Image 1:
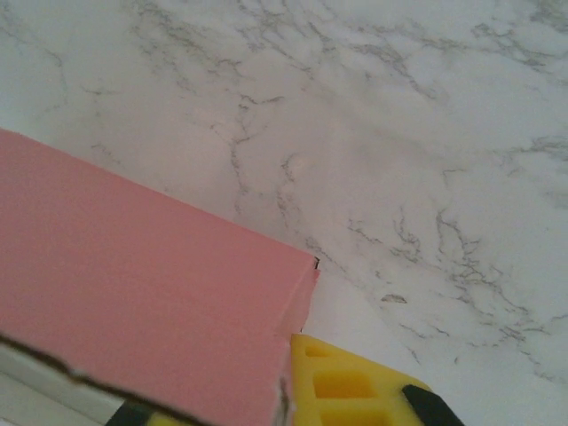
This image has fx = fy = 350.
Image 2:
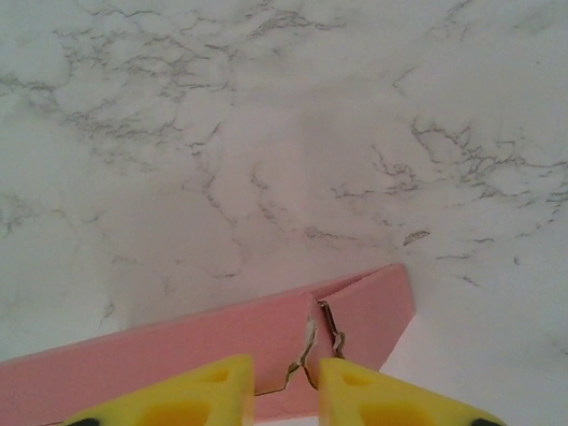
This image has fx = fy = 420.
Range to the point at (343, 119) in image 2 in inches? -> 9.8
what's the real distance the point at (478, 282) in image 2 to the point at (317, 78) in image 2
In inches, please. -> 5.8
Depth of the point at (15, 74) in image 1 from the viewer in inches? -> 9.7
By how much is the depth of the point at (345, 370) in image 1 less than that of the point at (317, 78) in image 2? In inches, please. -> 7.5
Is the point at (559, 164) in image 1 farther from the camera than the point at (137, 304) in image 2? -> no
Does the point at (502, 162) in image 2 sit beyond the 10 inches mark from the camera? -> no
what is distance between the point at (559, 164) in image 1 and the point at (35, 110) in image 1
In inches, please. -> 13.8
